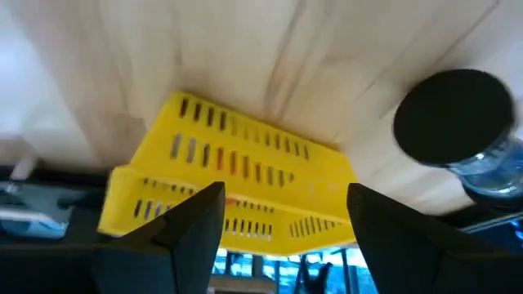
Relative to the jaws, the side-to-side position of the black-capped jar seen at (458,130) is 7.3 cm right.
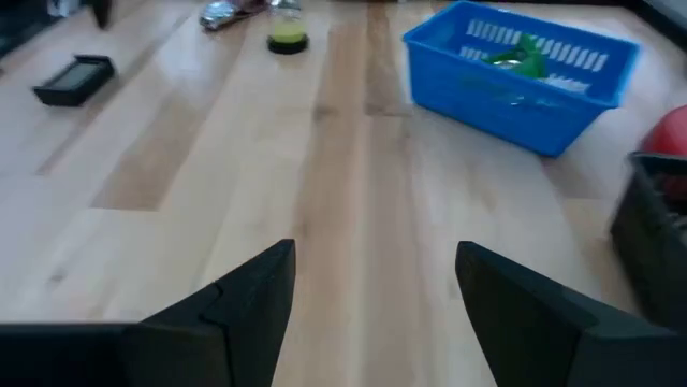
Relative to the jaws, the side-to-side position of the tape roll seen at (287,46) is 7.1 cm left.
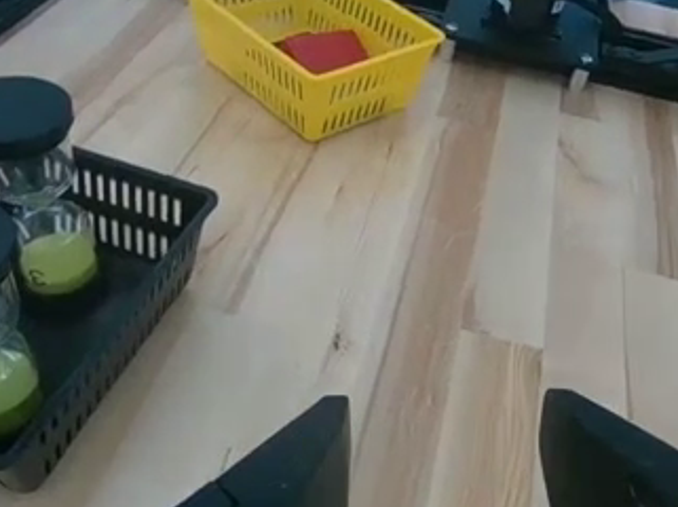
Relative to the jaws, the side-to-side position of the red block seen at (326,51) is 5.7 cm left.
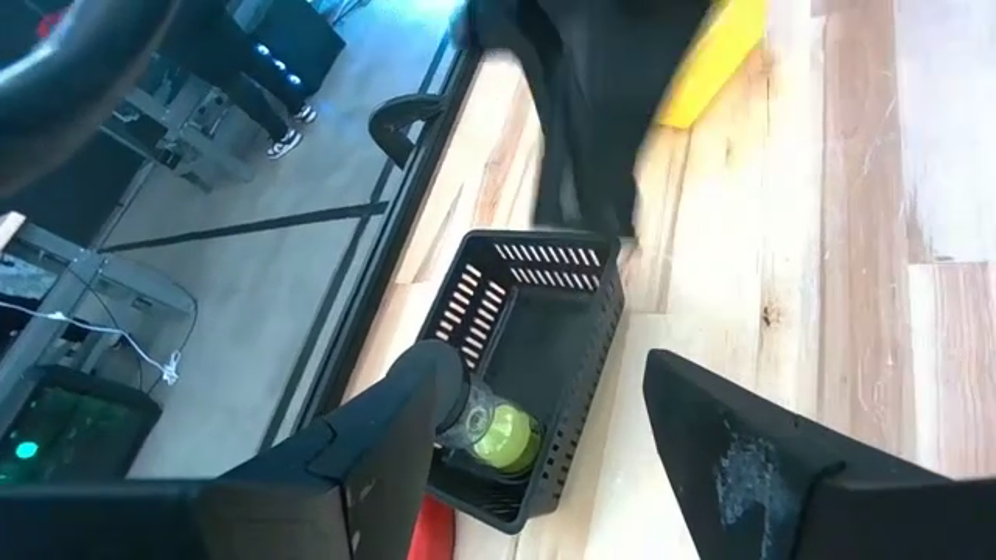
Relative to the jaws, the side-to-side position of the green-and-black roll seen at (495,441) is 1.4 cm left.
